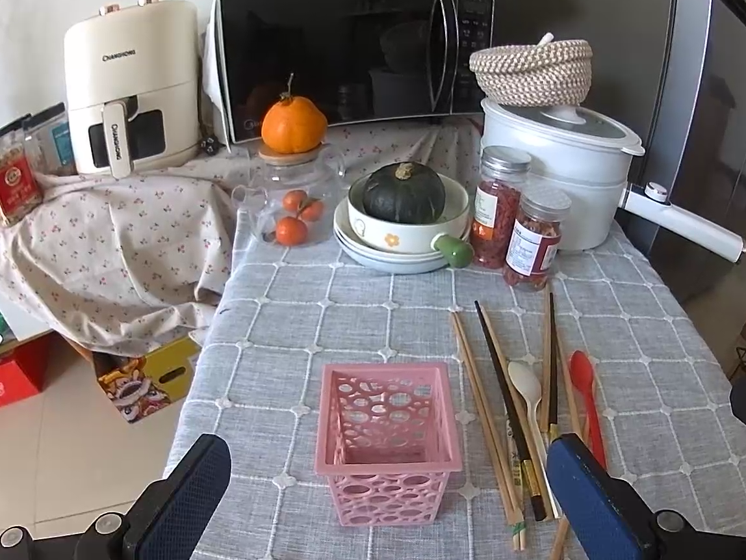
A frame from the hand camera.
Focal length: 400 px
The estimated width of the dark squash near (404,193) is 9.8 centimeters.
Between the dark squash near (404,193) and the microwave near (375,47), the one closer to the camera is the dark squash.
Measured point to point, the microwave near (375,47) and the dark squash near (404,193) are 29.6 centimeters apart.
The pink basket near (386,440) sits 29.7 centimeters from the camera.
